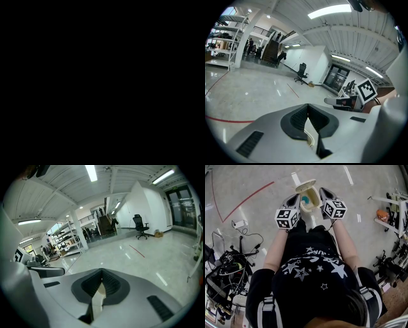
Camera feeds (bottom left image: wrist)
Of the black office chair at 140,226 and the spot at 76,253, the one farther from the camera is the spot at 76,253.
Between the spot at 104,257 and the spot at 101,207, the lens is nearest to the spot at 104,257.
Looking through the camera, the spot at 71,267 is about 4.8 feet away.
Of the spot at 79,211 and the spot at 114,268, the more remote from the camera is the spot at 79,211.
